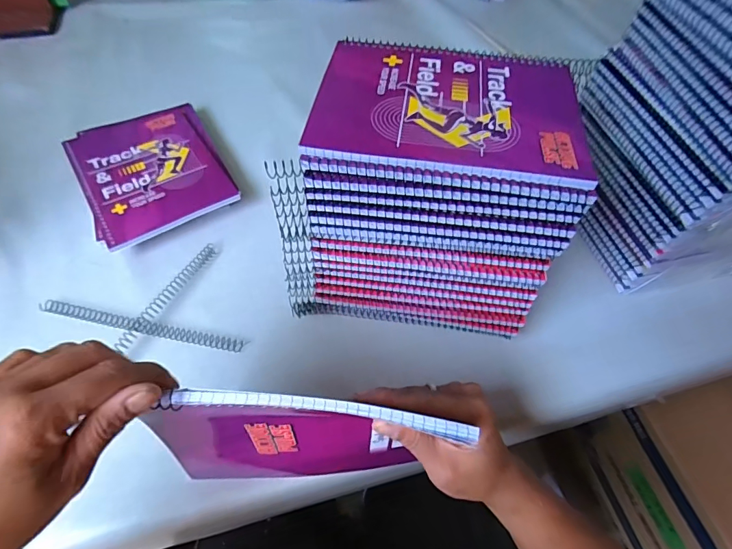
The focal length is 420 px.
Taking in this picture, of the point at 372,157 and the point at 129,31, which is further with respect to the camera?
the point at 129,31

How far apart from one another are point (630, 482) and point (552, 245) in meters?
0.738

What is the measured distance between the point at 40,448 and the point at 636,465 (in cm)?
90.8

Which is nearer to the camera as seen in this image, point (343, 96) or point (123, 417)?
point (123, 417)

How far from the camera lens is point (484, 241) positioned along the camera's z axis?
315 millimetres

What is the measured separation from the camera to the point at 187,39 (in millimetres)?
760

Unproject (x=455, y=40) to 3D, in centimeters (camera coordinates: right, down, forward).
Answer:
(16.6, -43.6, 77.1)

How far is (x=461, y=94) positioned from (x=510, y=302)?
17.9cm

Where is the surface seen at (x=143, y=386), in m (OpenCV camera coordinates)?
(-0.113, 0.057, 0.211)

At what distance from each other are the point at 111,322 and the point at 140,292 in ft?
0.139

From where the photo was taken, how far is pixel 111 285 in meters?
0.438

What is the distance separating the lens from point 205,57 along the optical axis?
2.500ft

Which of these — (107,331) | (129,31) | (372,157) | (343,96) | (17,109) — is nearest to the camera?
(372,157)

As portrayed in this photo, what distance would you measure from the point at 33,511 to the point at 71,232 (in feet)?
1.265

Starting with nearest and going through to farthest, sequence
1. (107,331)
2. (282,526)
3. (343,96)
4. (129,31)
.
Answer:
(343,96) → (107,331) → (282,526) → (129,31)

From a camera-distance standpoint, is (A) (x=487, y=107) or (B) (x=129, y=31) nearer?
(A) (x=487, y=107)

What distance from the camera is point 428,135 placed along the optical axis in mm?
290

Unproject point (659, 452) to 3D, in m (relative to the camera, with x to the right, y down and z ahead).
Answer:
(0.500, 0.304, 0.708)

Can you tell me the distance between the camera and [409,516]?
1.686 feet

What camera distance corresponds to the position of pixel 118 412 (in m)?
0.208

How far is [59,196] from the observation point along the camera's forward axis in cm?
52.9

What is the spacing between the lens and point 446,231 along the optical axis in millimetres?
311

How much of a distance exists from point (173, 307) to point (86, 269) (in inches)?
4.61
